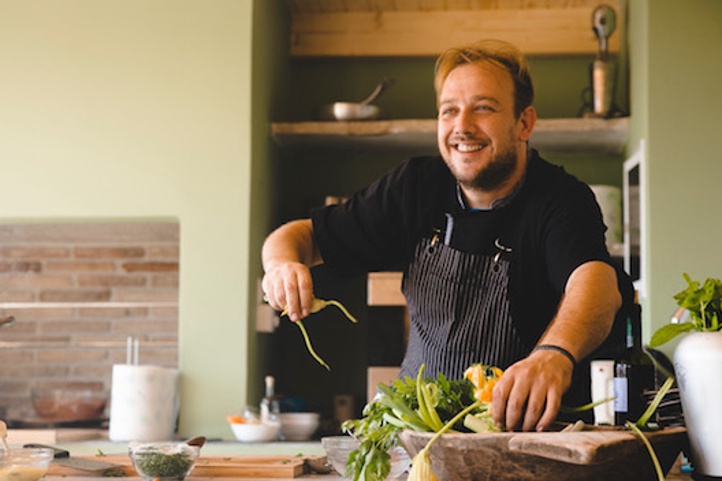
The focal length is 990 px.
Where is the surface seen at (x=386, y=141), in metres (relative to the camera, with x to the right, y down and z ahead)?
(0.11, -0.41, 4.11)

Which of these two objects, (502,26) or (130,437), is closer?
(130,437)

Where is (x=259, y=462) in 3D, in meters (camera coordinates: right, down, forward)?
(-0.19, 0.42, 1.85)

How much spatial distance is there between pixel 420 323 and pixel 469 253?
8.5 inches

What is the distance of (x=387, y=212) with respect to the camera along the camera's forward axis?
233 centimetres

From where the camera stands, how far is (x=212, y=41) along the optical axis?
3749mm

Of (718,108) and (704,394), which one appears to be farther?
(718,108)

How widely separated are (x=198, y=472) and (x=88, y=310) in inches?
97.4

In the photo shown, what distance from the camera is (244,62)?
3.73m

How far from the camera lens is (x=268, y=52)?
4.02m

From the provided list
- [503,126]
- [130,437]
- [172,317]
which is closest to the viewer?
[503,126]

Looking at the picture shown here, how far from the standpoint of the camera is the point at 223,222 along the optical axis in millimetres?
3669

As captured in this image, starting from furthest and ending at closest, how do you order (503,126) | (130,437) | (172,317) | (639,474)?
(172,317), (130,437), (503,126), (639,474)

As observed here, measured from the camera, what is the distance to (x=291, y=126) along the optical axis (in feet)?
13.1

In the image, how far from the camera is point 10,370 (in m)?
4.13

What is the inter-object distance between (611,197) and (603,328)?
2295mm

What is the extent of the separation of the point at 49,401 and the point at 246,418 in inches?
33.8

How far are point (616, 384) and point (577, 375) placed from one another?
473 mm

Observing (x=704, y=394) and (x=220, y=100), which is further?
(x=220, y=100)

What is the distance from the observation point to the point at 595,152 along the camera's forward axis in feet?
13.9

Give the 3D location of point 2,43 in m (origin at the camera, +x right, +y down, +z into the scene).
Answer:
(-1.38, -0.76, 3.79)

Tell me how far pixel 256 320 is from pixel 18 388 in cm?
114

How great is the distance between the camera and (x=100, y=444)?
11.3ft
